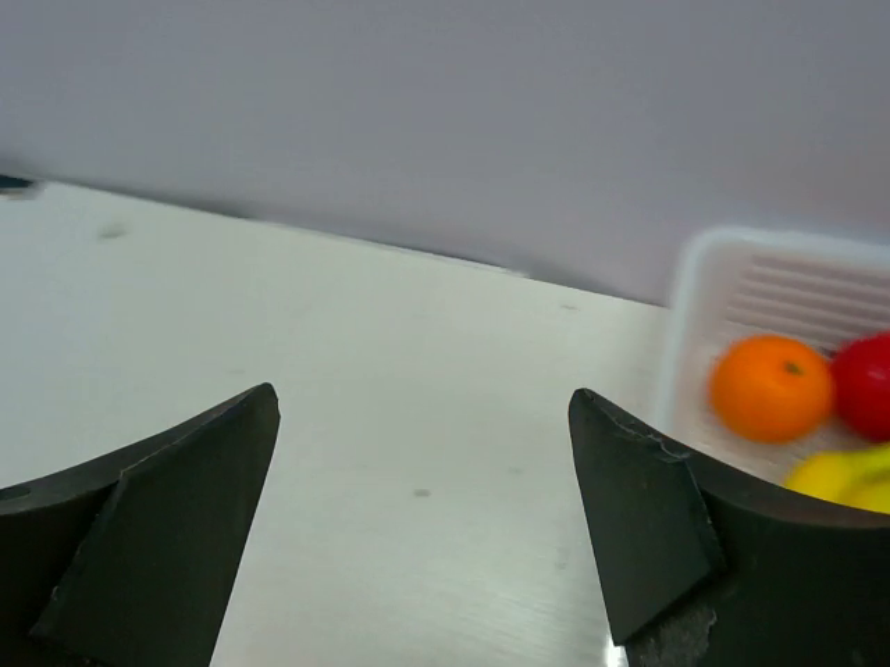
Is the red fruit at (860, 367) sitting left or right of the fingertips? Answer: Right, that's it.
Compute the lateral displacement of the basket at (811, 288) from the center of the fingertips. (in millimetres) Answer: Close to 264 mm to the right.
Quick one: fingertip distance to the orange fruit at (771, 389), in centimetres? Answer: It's 29.9 cm.
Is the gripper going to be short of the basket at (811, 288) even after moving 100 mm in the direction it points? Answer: Yep.
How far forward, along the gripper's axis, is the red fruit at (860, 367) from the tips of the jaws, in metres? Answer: Estimated 0.134 m.
